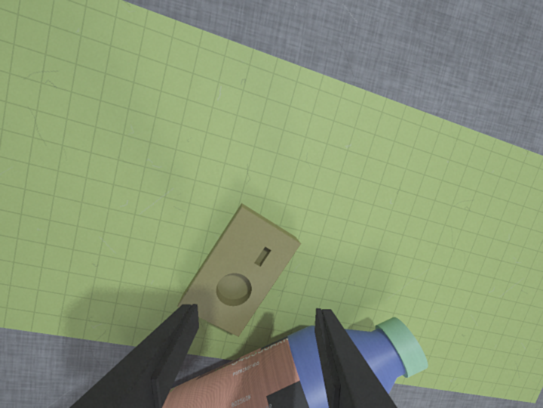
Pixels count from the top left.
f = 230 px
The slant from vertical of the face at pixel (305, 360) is 18°.
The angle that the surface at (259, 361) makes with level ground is 86°.
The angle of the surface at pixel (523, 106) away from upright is 90°.
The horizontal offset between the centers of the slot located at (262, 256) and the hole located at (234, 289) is 3 cm.
